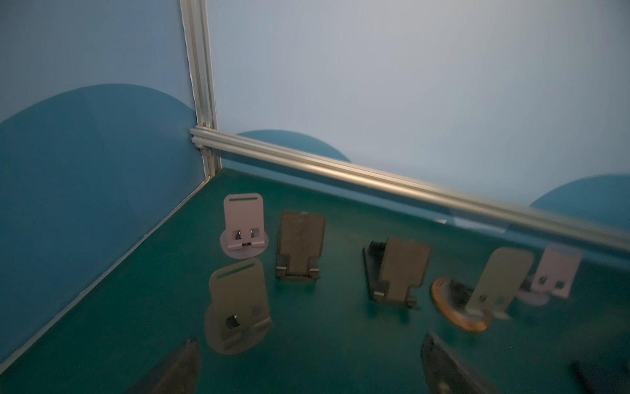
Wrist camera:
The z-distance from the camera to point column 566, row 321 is 38.5 cm.
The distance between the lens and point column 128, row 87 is 33.9 cm.
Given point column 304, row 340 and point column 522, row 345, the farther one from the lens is point column 522, row 345.
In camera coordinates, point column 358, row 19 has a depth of 38.2 cm.
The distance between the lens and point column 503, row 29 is 35.7 cm.
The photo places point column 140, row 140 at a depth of 37.5 cm.
